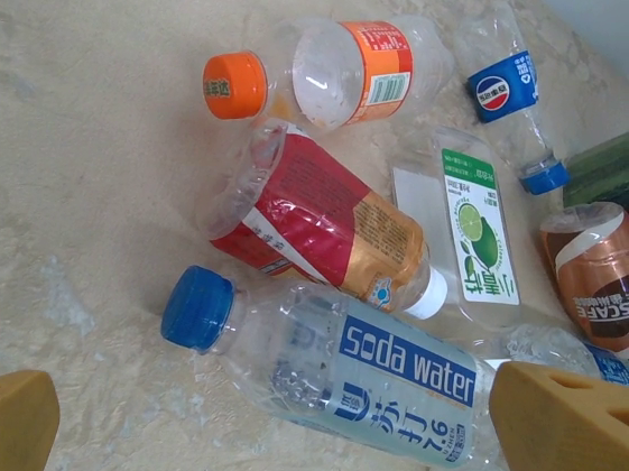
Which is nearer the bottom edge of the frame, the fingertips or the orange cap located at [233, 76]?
the fingertips

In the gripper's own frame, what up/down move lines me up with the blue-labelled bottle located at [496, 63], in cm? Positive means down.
-3.7

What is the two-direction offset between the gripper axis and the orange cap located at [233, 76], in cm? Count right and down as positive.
-1.6, -4.6

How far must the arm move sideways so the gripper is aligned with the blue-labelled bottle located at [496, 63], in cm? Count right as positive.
18.2

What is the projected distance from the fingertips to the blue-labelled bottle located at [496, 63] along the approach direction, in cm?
30.2

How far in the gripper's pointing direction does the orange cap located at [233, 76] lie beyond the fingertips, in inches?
5.4

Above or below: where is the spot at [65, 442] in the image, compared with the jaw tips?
below

